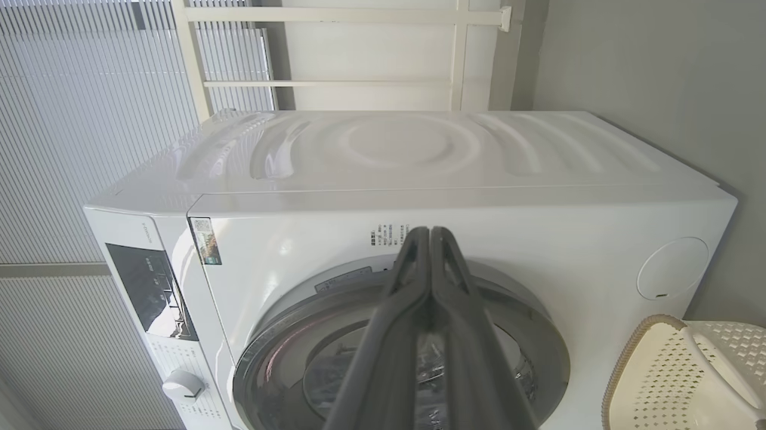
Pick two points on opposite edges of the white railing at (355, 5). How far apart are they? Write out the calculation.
Actual size ≈ 80.6 cm
Edges: (173, 13), (469, 1)
Size in pixels = √((469 − 173)² + (13 − 1)²) = 296 px
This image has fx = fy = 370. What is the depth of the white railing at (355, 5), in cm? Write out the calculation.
Distance from the camera = focal length × actual size / size in pixels = 370 × 80.6 / 296 = 100.7 cm
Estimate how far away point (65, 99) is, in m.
1.148
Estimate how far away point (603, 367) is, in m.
0.550
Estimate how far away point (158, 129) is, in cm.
121.8
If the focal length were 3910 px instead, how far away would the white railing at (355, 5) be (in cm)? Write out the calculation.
Distance from the camera = focal length × actual size / size in pixels = 3910 × 80.6 / 296 = 1064.7 cm
